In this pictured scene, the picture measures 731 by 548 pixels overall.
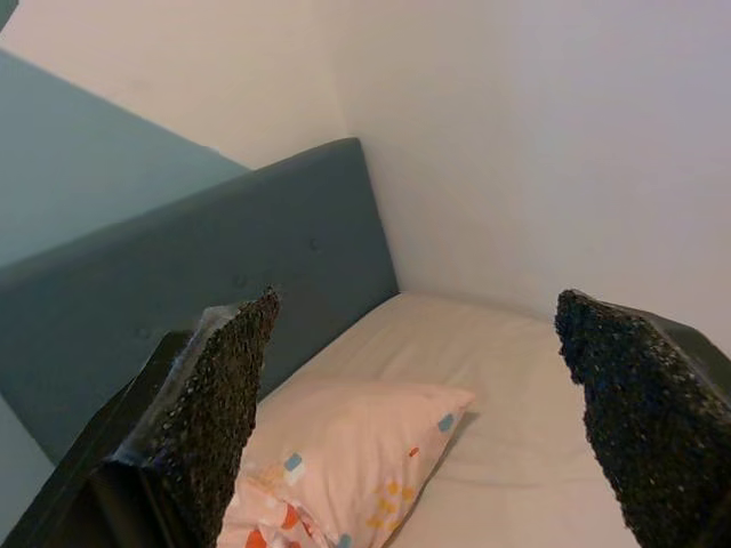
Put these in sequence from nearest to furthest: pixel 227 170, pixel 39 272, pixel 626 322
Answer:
pixel 626 322 → pixel 39 272 → pixel 227 170

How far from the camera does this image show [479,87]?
87.2cm

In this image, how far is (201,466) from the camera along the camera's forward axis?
0.232 ft

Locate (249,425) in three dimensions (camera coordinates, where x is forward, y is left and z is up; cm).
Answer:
(9.4, 2.4, -3.2)

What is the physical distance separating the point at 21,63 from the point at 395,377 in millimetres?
896

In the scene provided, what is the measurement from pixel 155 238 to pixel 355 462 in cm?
56.5

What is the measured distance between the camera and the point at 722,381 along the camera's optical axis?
66 millimetres

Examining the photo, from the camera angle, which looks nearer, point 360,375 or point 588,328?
point 588,328

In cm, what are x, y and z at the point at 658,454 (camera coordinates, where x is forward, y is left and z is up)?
(7.2, -4.6, -2.9)

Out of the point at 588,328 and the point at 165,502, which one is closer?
the point at 165,502

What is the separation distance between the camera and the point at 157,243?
888 millimetres

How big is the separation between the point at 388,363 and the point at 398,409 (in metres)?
0.32

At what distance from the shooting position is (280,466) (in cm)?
65.0

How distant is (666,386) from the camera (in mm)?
70

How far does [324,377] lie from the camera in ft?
3.51

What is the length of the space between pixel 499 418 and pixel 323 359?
47.5 cm

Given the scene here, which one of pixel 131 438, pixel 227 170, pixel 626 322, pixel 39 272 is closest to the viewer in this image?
pixel 131 438

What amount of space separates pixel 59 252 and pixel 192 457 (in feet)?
3.03

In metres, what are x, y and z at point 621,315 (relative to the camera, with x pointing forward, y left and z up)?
(0.085, -0.048, -0.008)

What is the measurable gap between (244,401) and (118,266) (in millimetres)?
885

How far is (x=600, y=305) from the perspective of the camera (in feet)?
0.31

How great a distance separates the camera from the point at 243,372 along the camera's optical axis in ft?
0.30

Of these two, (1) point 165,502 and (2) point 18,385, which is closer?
(1) point 165,502
